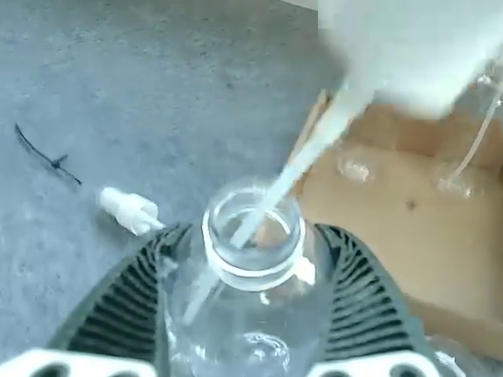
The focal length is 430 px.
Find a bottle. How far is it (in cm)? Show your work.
Pixel: (260, 325)
Edges: (165, 278), (331, 278)
Apparent size = 331 − 165 = 166 px
Actual size ≈ 3.9 cm
Depth = focal length × actual size / apparent size = 430 × 3.9 / 166 = 10.1 cm
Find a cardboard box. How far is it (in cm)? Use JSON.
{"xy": [473, 262], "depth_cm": 26.6}
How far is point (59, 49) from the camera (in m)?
0.451
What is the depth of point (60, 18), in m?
0.498
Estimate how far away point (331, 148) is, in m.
0.338
